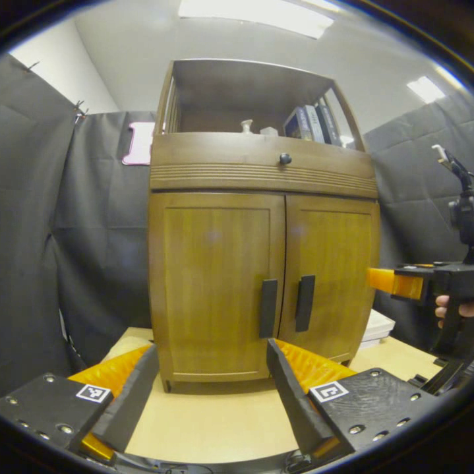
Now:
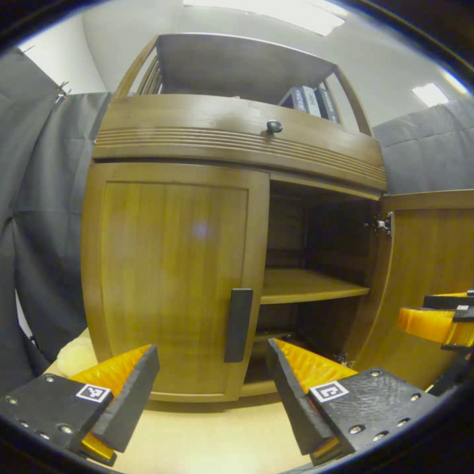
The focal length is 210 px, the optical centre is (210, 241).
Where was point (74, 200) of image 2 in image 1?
[109, 212]
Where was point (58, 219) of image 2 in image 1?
[96, 229]
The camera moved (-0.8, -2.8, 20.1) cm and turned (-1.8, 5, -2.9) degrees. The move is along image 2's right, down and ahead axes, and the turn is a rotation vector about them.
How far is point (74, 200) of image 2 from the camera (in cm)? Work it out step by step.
Same point in image 1: (109, 212)
Lens distortion: too large to triangulate
Depth by eye ≈ 83.6 cm
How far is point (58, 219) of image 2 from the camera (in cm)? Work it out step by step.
Same point in image 1: (96, 229)
Lens distortion: too large to triangulate
Depth by eye ≈ 80.3 cm
